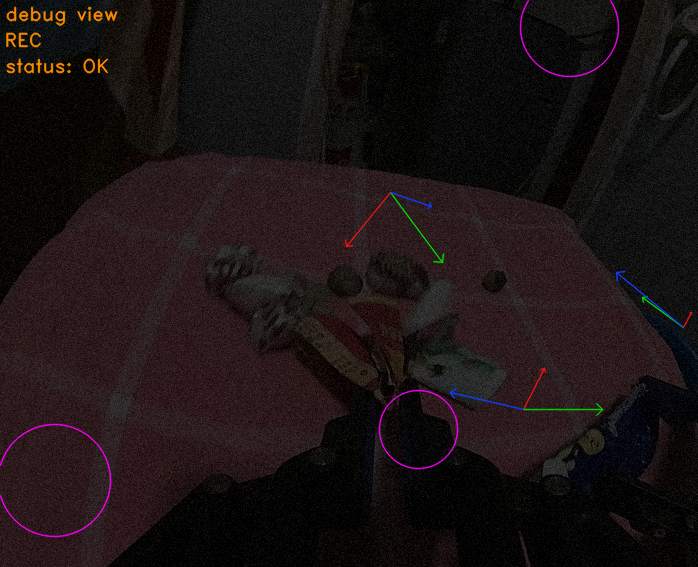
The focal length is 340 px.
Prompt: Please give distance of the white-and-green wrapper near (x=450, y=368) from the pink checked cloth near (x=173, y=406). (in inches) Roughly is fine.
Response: about 5 inches

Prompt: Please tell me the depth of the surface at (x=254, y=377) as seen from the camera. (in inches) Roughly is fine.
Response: about 5 inches

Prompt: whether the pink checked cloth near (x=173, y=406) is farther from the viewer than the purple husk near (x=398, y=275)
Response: nope

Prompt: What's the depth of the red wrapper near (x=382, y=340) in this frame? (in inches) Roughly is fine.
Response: about 5 inches

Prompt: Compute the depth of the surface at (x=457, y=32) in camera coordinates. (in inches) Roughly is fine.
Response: about 28 inches

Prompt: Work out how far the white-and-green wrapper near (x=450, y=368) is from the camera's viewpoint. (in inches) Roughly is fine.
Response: about 6 inches

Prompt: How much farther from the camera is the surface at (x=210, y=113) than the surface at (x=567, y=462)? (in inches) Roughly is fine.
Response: about 17 inches

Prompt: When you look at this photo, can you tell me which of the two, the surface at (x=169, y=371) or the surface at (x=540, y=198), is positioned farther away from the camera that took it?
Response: the surface at (x=540, y=198)

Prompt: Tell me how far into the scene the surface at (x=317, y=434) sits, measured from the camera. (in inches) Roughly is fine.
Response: about 5 inches

